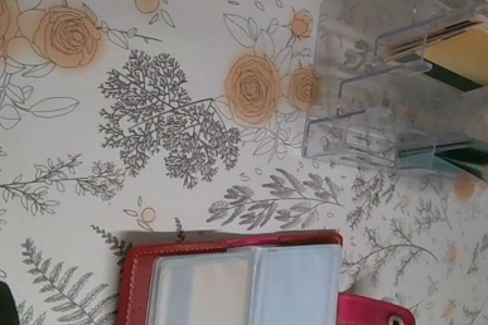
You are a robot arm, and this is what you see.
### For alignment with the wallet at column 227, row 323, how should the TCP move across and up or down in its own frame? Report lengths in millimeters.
left by 11mm / down by 135mm

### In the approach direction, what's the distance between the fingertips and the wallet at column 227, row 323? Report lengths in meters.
approx. 0.116m

